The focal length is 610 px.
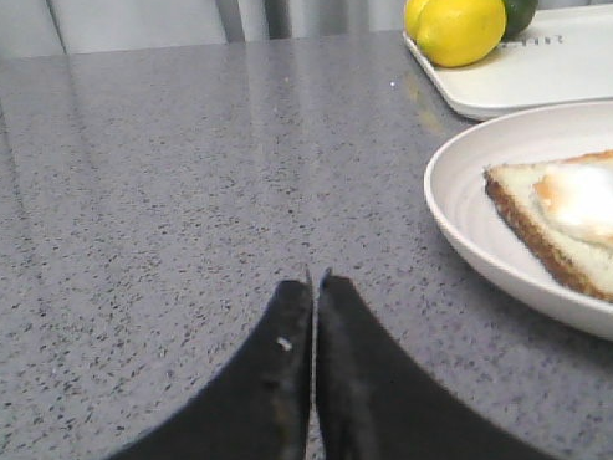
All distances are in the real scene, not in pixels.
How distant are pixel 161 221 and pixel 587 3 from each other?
0.58 metres

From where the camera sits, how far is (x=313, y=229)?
0.30 meters

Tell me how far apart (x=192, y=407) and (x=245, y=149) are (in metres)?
0.34

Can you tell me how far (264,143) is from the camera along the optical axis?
41.0 centimetres

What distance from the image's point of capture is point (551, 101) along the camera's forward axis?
0.39 metres

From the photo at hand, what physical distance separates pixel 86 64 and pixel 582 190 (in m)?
0.56

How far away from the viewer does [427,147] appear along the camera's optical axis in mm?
379

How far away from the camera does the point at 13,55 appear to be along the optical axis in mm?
696

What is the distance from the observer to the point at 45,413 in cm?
21.4

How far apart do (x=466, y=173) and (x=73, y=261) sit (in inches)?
7.85

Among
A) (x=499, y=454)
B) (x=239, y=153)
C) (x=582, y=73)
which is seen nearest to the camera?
(x=499, y=454)

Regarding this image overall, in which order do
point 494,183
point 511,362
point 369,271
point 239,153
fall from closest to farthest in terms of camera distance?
point 511,362
point 369,271
point 494,183
point 239,153

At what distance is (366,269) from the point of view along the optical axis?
269 millimetres

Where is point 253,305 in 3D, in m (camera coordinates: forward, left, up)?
(0.254, 0.022, -0.031)

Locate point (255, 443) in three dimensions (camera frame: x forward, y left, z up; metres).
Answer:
(0.068, 0.005, -0.023)

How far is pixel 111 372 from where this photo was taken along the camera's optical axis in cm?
22.8

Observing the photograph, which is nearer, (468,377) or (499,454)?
(499,454)

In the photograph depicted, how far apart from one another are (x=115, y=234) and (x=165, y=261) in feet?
0.15

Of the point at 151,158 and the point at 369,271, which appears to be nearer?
the point at 369,271

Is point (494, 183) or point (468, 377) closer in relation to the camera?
point (468, 377)

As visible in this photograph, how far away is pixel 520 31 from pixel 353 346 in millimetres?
551

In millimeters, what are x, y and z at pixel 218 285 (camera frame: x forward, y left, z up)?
(269, 38, -24)

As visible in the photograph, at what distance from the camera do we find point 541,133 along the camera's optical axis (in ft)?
1.11
